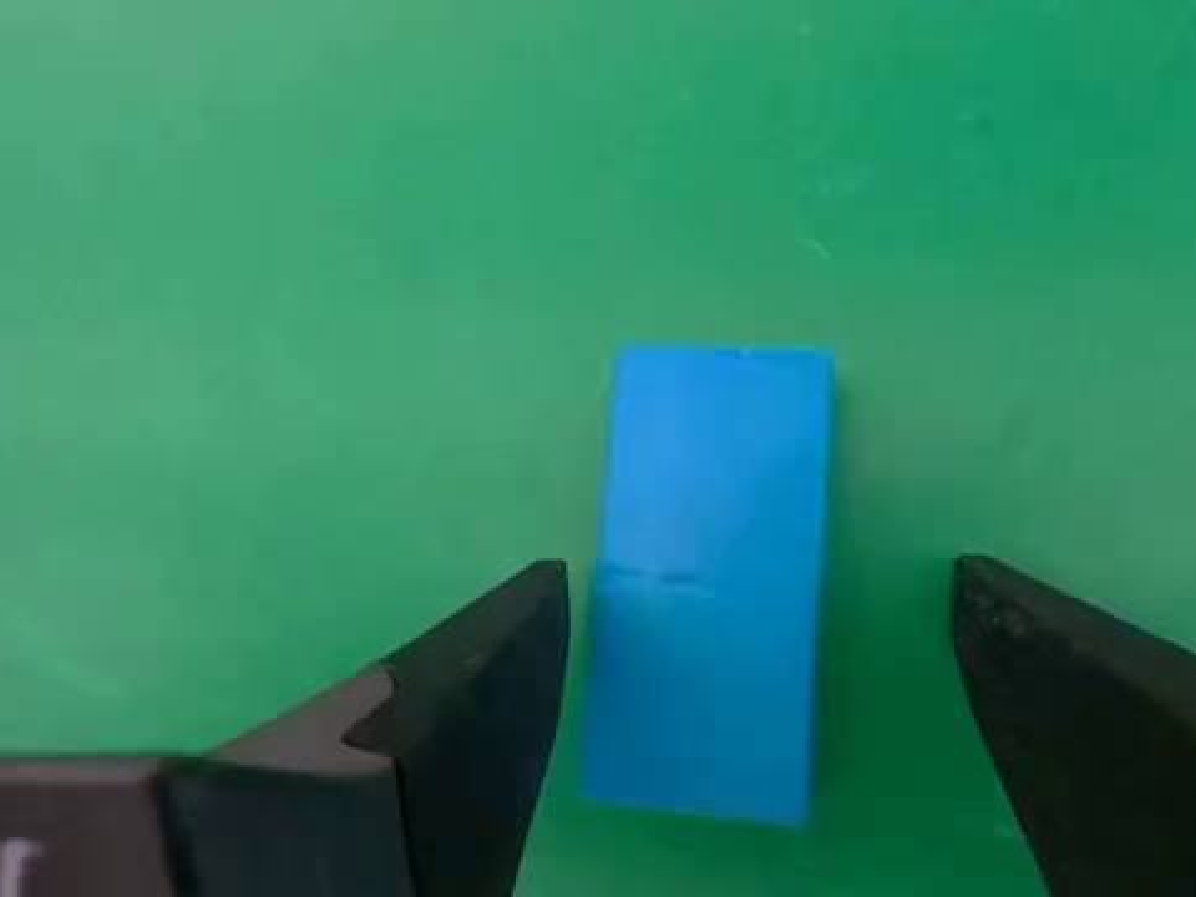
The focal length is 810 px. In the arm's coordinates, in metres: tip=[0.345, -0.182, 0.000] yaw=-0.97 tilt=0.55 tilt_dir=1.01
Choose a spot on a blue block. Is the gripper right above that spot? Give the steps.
Blue block: pixel (708, 579)
Where the gripper would land: (756, 590)
Error right in the picture: about -0.005 m
Error up in the picture: about 0.002 m
Picture right, in the arm's axes = (cos(yaw), sin(yaw)) = (cos(-0.97), sin(-0.97)) = (0.565, -0.825)
Picture up, in the arm's axes = (-sin(yaw), cos(yaw)) = (0.825, 0.565)
Move = error right * picture right + error up * picture up = -0.005 * (0.565, -0.825) + 0.002 * (0.825, 0.565) = (-0.001, 0.005) m
Target = tip + move = (0.345, -0.182) + (-0.001, 0.005) = (0.344, -0.177) m
Distance to move = sqrt((-0.001)^2 + 0.005^2) = 0.005 m
Lined up (within 0.02 m)? 0.005 < 0.02, so yes
